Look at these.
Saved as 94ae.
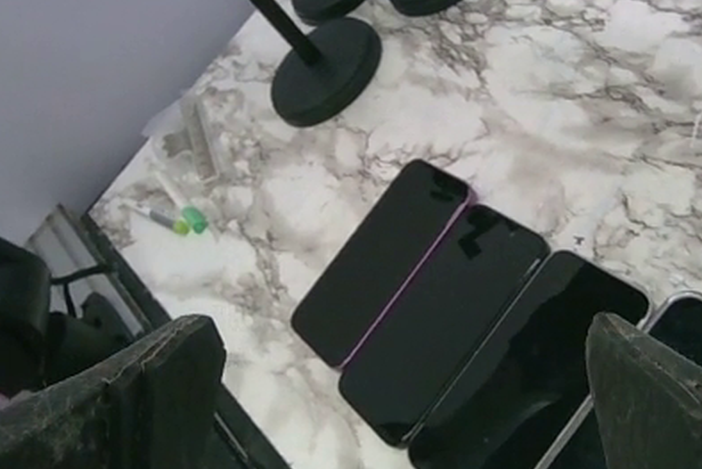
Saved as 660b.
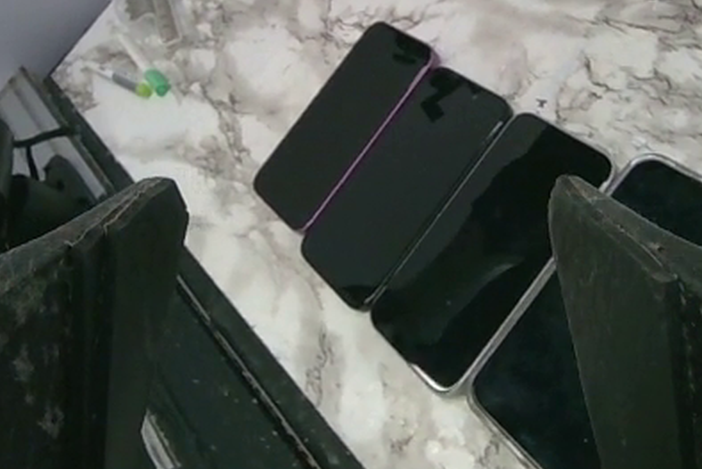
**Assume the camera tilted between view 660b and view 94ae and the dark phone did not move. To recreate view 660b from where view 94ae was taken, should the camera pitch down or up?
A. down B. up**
A. down

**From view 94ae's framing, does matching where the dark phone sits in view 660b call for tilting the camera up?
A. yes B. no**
B. no

